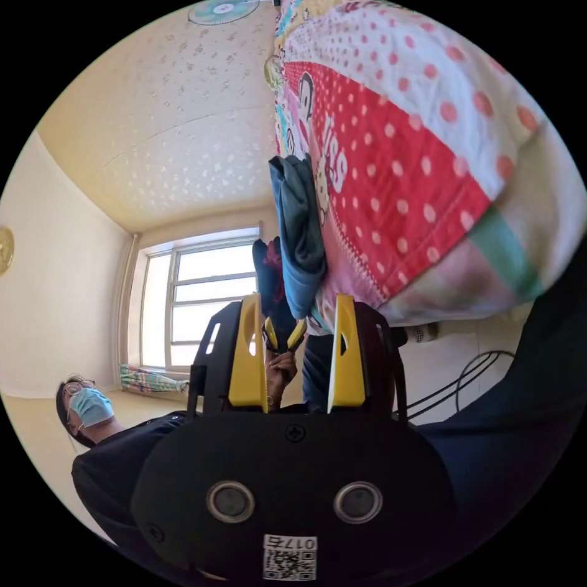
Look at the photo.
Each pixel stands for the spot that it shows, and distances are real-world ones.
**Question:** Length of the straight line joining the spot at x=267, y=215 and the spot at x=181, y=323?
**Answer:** 1.89 metres

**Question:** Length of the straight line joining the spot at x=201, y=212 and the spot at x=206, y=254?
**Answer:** 0.62 metres

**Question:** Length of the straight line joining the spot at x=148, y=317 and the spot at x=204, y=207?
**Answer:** 1.82 metres

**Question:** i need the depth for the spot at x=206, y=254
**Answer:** 2.39 metres

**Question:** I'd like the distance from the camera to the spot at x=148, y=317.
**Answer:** 2.11 metres

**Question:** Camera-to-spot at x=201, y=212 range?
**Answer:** 2.13 metres

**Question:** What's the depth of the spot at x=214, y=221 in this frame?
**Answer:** 2.22 metres

